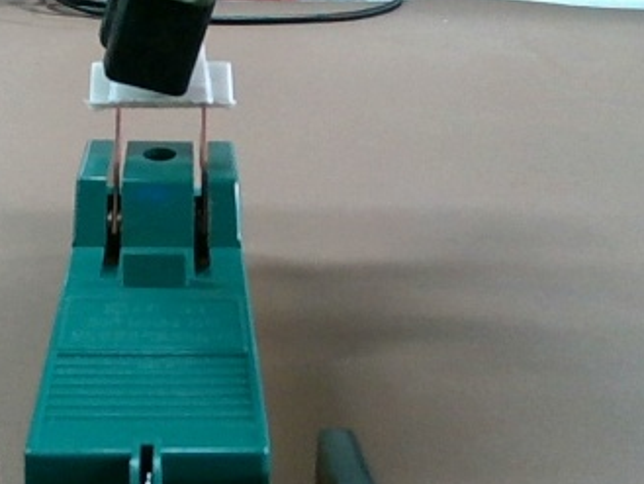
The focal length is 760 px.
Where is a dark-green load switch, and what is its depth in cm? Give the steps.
Pixel: (149, 381)
Edge pixels: (46, 357), (259, 357)
Apparent size = 259 - 46 = 213 px
Physical size ≈ 4.3 cm
Distance from the camera = focal length · physical size / apparent size = 760 · 4.3 / 213 = 15.3 cm
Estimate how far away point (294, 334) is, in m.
0.21
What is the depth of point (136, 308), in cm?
16.7
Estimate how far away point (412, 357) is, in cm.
20.3
